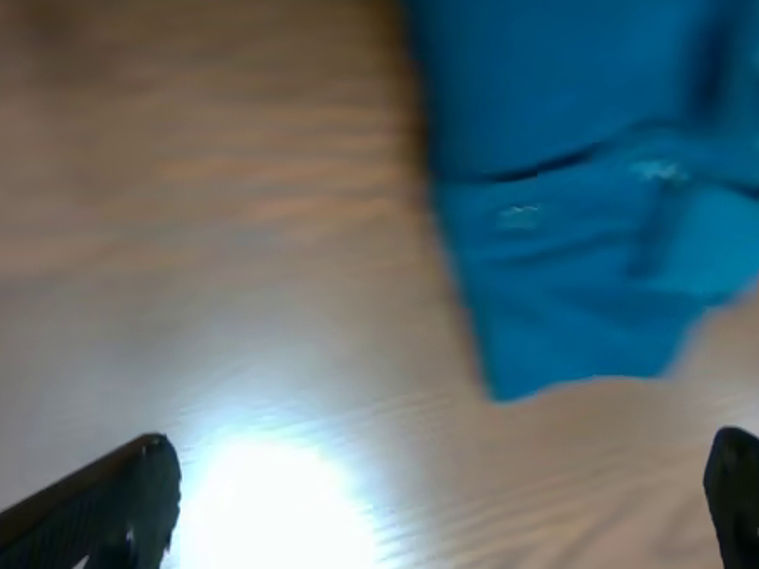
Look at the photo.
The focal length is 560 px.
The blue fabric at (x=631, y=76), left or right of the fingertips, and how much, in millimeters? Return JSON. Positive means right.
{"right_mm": 88}
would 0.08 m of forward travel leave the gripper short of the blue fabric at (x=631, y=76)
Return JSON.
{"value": true}
